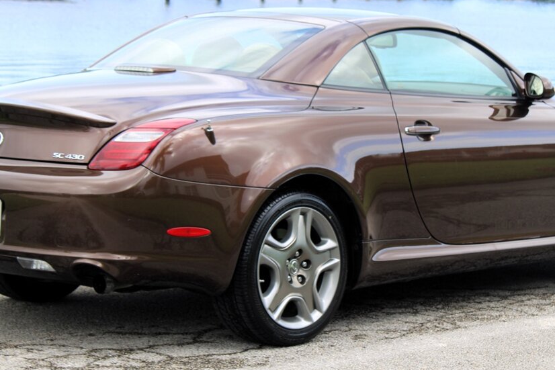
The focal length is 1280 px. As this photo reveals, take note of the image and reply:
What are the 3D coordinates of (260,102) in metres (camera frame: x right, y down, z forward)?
(-0.07, -0.36, 5.51)

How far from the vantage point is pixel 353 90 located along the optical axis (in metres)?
5.89

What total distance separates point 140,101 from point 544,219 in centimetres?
235

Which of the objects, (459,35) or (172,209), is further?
(459,35)

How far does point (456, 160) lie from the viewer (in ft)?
19.8

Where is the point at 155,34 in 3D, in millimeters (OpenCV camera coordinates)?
(-620, -766, 6505)

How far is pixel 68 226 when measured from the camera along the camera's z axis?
501 cm

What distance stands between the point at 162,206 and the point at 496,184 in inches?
76.1

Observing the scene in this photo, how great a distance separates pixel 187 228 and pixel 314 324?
0.82 m

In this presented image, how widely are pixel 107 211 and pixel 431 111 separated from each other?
72.1 inches

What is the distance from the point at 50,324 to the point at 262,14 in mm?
1851

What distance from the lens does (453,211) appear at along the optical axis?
6074 millimetres

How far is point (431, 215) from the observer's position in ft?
19.6

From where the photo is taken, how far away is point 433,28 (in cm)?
640

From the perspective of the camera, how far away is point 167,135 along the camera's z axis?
5.08 meters

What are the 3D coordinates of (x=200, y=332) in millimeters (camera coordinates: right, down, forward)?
(-344, 658, 5737)

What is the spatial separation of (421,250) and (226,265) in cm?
120

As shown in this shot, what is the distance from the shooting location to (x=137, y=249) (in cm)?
503

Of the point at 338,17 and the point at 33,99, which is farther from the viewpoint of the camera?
the point at 338,17

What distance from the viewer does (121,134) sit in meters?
5.07
